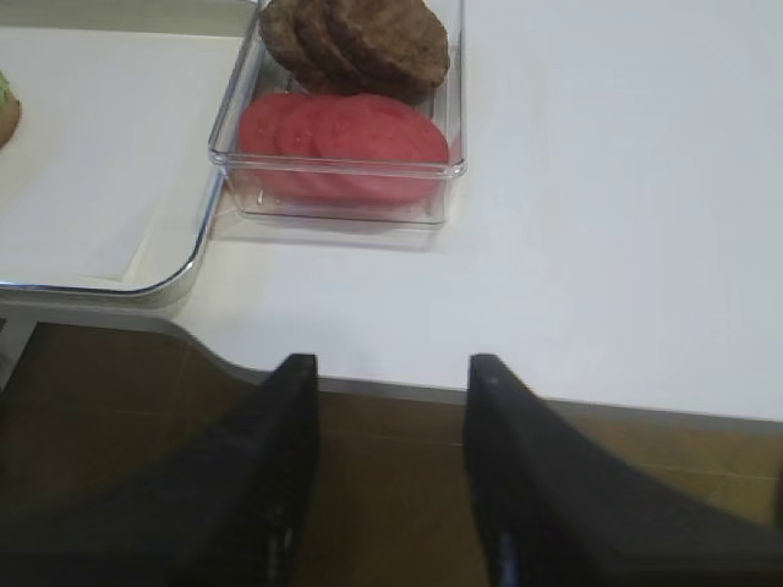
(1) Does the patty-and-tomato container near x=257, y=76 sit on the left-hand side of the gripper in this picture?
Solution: yep
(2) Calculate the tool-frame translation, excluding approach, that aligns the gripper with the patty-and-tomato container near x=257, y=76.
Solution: Left: 81 mm, then up: 53 mm.
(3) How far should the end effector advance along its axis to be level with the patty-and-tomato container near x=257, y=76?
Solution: Roughly 283 mm.
